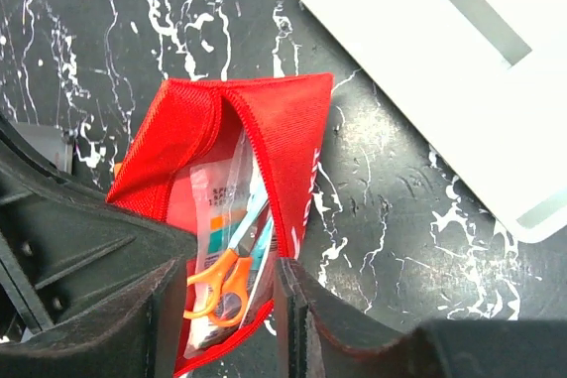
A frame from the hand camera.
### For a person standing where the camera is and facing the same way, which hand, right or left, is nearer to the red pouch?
left

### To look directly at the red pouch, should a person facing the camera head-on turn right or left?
right

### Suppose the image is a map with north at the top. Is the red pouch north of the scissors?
yes

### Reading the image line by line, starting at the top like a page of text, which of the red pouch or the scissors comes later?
the scissors

